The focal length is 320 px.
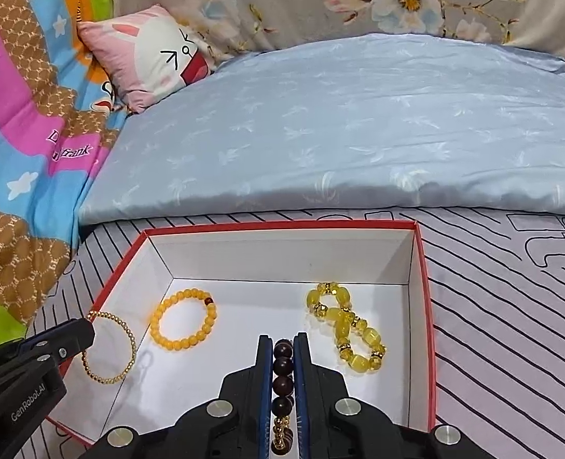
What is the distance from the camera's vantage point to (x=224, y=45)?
971 millimetres

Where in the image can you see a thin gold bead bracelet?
[111,349]

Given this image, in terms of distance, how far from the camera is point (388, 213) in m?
0.32

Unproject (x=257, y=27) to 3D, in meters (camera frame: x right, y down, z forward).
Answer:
(-0.081, -0.671, 0.908)

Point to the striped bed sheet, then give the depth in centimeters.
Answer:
(540, 332), 17.8 centimeters

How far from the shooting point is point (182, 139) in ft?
1.69

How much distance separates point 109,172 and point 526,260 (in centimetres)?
59.5

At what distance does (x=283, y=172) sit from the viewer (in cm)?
35.5

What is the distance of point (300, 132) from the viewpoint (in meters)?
0.43

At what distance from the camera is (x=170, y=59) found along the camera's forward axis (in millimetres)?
816

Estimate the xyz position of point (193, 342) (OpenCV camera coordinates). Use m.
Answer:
(-0.072, 0.090, 0.242)

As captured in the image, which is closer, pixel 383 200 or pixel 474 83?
pixel 383 200

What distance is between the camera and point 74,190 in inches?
17.41

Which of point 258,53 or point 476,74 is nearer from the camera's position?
point 476,74

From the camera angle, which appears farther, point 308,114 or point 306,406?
point 308,114

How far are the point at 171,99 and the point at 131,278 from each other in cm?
69.0

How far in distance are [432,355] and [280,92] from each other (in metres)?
0.59

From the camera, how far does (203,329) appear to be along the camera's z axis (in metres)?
0.25

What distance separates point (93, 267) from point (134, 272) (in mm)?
154
